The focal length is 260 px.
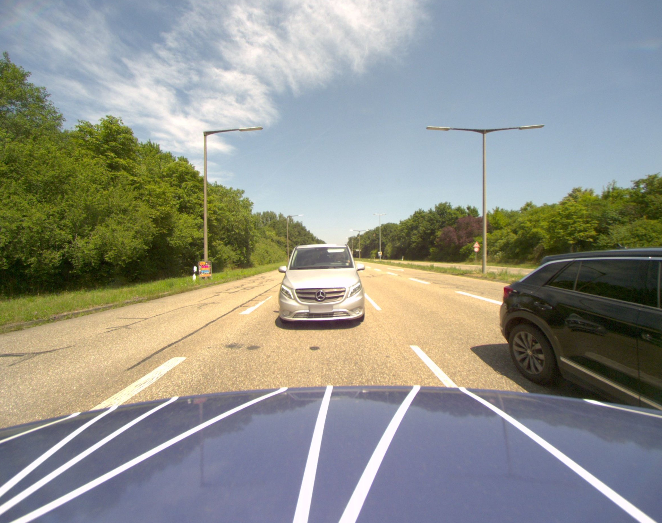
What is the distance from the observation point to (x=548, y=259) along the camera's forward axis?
28.6 metres

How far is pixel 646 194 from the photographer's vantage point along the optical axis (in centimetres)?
2324

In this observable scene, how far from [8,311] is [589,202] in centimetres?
4018

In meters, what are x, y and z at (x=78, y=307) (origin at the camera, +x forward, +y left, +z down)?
(7.73, 7.58, 1.38)

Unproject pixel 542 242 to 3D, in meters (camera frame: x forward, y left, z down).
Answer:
(30.41, -24.93, -2.25)

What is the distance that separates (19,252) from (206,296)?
8.34 m

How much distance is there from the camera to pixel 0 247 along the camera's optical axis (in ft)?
29.5

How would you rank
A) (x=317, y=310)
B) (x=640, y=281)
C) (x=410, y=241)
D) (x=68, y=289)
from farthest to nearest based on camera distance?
(x=410, y=241), (x=68, y=289), (x=317, y=310), (x=640, y=281)

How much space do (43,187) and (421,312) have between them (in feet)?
50.2

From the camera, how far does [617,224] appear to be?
78.4 feet

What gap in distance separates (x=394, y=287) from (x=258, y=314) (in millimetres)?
7572

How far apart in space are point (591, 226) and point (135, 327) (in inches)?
1324

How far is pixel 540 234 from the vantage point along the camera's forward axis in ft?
97.2

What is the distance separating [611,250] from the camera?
22.5 metres

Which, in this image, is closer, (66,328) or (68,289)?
(66,328)

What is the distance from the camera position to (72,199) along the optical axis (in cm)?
1027

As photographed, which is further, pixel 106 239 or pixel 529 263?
pixel 529 263

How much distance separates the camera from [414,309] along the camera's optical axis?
25.4ft

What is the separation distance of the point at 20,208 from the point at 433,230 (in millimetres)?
60203

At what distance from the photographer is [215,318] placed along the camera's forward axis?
23.4 feet

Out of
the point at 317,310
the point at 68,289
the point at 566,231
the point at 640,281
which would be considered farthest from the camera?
the point at 566,231

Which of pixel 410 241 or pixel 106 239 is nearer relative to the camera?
pixel 106 239

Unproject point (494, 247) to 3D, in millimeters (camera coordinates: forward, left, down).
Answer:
(38483, -24434, -2053)
